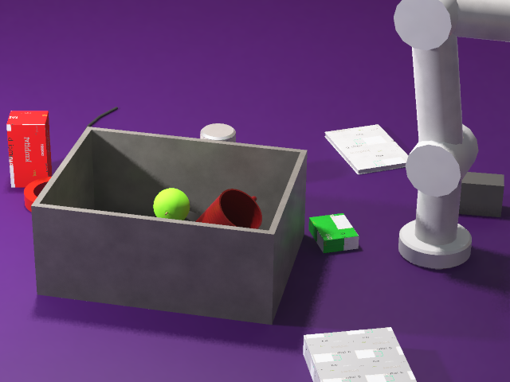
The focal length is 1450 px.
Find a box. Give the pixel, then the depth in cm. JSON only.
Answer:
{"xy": [29, 146], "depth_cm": 271.1}

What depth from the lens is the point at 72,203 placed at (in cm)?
253.1

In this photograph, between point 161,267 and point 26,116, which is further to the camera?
point 26,116

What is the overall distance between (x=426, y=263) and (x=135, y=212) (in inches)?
21.38

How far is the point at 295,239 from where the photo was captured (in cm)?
250.9

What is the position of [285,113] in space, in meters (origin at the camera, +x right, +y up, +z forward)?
(0.065, 0.164, 3.057)

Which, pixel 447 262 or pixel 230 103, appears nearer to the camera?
pixel 447 262

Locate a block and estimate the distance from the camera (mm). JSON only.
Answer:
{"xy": [482, 194], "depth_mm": 2662}

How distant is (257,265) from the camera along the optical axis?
2308 millimetres

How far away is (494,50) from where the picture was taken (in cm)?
337.2

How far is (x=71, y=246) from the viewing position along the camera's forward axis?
236.5cm

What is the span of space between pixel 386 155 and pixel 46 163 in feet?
2.186

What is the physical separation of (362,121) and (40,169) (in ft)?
2.307

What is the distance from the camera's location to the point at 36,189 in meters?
2.710

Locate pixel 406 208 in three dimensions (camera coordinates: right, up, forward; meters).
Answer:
(0.281, -0.033, 2.702)

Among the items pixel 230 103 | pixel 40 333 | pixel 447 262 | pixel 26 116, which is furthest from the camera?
pixel 230 103

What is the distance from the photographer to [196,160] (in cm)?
257.6

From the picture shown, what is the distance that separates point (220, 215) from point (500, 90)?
3.276ft

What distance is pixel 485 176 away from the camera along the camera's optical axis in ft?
8.797
